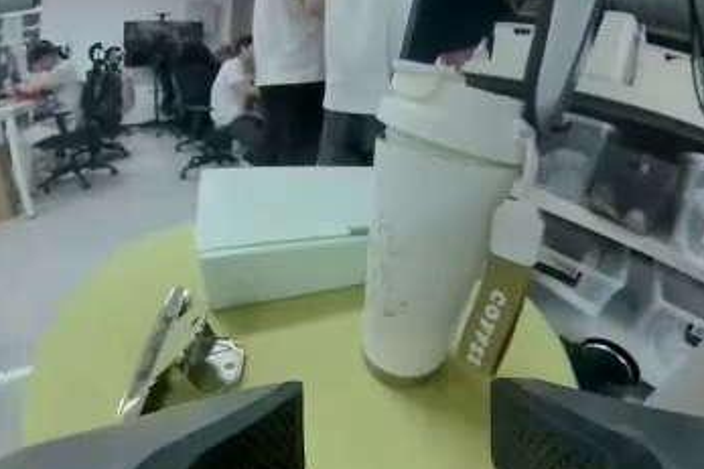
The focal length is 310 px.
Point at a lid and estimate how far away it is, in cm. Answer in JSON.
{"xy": [431, 104], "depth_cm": 12.7}
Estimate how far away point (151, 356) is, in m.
0.19
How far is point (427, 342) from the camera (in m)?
0.19
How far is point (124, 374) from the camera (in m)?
0.17
